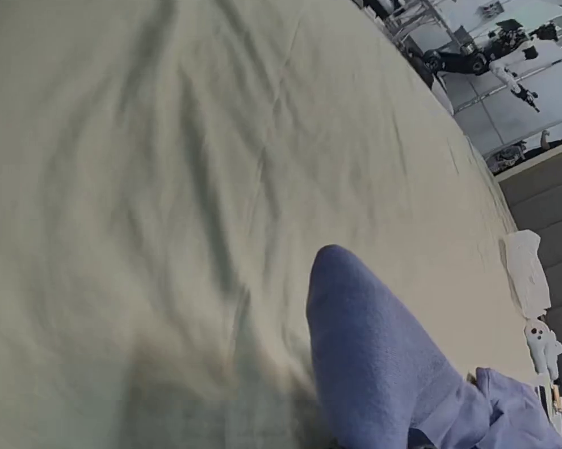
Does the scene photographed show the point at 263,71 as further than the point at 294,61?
No

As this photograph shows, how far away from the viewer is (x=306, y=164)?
261 millimetres

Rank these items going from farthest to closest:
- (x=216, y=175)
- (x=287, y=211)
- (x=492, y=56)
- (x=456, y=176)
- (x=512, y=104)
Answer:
(x=512, y=104)
(x=492, y=56)
(x=456, y=176)
(x=287, y=211)
(x=216, y=175)

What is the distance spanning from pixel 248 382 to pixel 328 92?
315 mm

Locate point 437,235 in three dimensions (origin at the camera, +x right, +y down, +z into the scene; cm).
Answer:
(20.5, 1.0, 39.2)

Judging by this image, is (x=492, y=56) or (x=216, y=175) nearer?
(x=216, y=175)

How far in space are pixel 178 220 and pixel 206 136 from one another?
0.065 meters

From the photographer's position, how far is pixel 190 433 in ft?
0.385

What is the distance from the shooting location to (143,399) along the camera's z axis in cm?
11.5

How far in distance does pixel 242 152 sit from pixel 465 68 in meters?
2.844

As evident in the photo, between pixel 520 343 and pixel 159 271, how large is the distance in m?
0.679

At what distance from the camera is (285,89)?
294 millimetres

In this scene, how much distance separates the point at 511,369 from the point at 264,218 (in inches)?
19.78

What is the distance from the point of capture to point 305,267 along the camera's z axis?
208mm

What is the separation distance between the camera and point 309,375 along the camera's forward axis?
0.553 ft

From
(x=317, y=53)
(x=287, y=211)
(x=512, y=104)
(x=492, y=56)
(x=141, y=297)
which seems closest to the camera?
(x=141, y=297)

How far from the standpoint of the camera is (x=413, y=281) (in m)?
0.293

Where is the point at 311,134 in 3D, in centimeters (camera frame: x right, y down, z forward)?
(2.4, -8.2, 28.9)

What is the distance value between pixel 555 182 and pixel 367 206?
1.190 meters

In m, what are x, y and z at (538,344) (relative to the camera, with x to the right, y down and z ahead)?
(0.581, 0.263, 0.529)

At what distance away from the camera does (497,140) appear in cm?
254.7

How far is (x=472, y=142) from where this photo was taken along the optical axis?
110.48 inches

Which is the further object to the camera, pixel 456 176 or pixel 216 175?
pixel 456 176
